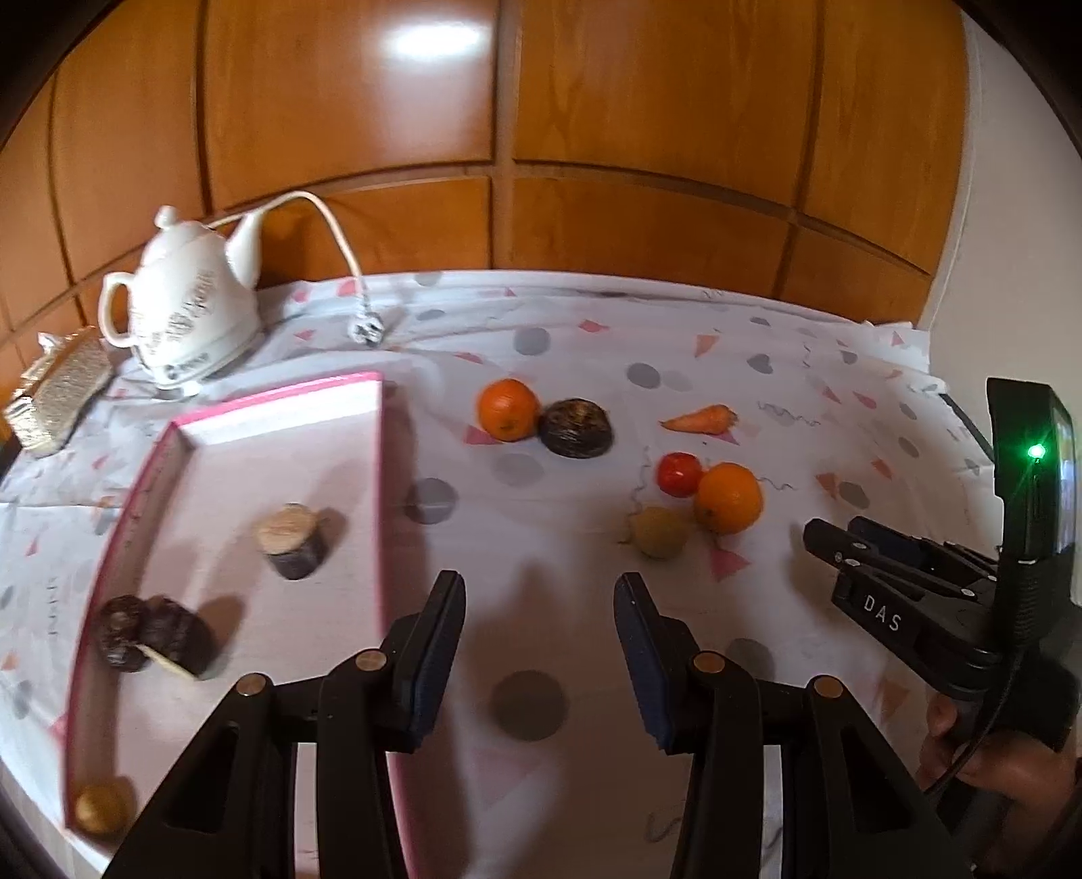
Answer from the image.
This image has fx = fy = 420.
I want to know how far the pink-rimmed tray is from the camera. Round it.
Around 23 cm.

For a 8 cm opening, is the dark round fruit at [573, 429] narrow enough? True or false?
True

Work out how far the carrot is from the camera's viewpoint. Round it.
It's roughly 28 cm from the lens.

